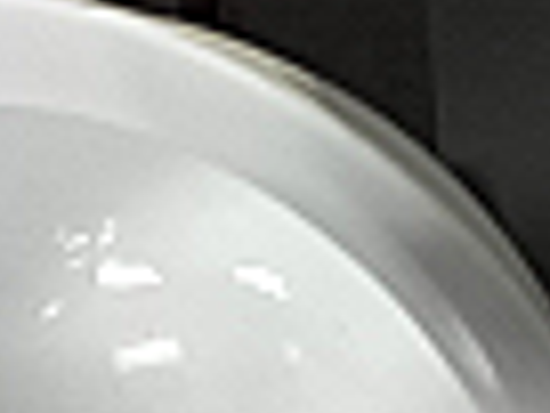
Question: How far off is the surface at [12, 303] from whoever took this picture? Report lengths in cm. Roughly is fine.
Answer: The camera is 18 cm from the surface at [12, 303].

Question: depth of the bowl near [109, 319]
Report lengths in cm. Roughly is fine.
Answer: Close to 18 cm.

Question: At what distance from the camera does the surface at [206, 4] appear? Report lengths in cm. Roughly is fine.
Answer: 58 cm.

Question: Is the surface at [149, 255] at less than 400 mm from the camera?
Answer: Yes.

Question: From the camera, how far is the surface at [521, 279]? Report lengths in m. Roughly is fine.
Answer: 0.12 m.

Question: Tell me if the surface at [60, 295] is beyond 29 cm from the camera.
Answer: No.

